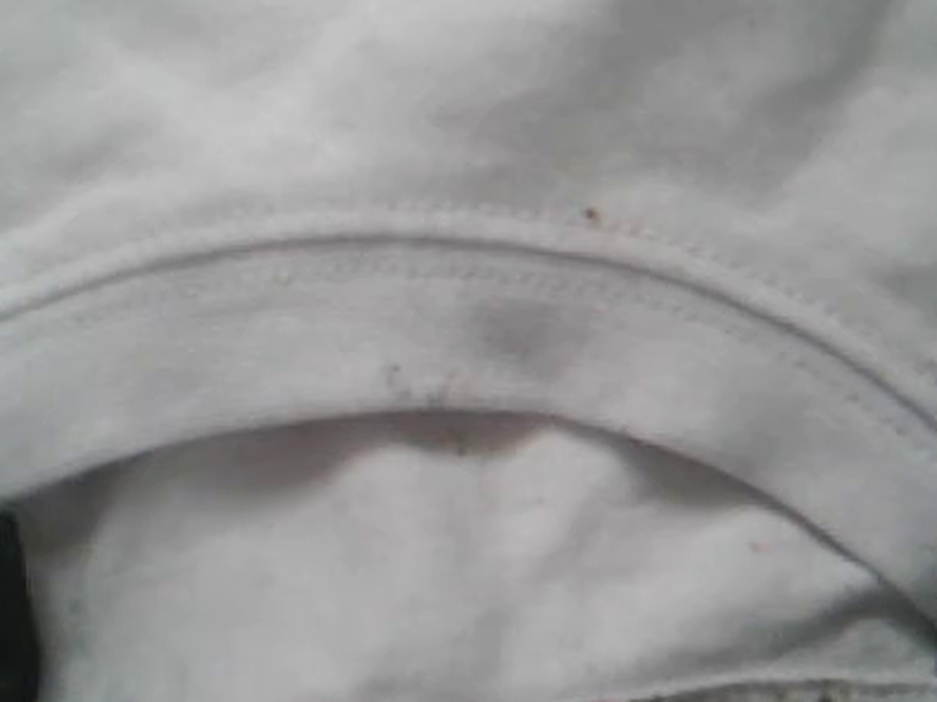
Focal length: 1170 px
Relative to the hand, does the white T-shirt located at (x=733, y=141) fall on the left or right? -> right
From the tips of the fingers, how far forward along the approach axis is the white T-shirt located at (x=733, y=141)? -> 2.3 cm
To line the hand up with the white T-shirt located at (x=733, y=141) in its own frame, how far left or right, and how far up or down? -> right 2.6 cm and up 4.2 cm
